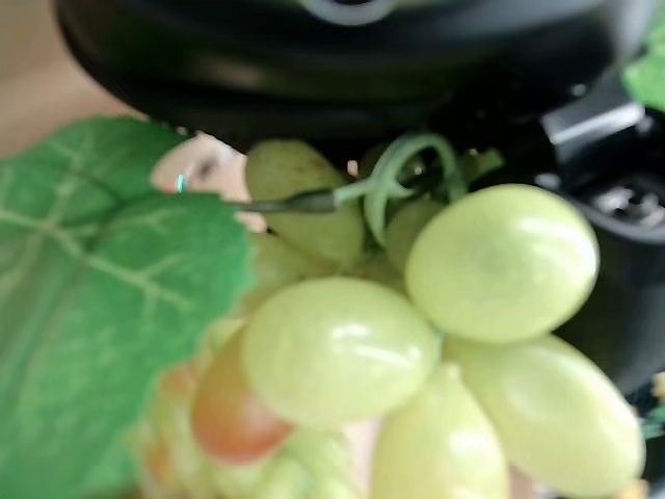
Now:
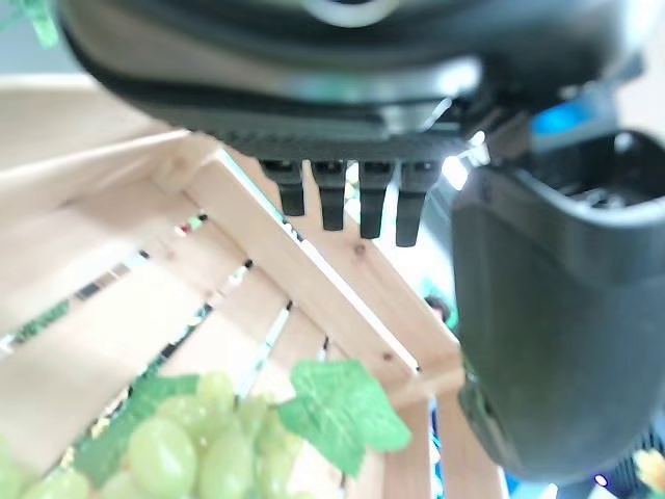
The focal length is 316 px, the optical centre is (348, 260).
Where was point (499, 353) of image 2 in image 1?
on the gripper
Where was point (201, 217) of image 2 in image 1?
hidden
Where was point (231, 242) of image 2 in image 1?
hidden
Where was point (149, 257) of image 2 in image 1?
hidden
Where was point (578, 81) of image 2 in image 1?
on the gripper
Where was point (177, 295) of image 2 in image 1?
hidden
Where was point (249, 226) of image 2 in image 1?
hidden
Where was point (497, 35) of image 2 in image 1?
on the gripper
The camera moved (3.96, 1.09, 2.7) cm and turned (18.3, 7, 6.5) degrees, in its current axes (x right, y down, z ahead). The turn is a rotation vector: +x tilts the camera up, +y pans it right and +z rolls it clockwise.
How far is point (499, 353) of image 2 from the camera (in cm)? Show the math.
Same point in image 1: it moves with the camera, so can't triangulate
Depth by eye ~ 6.4 cm
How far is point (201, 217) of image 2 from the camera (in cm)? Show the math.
Same point in image 1: hidden, so can't triangulate
Depth by eye ~ 34.4 cm
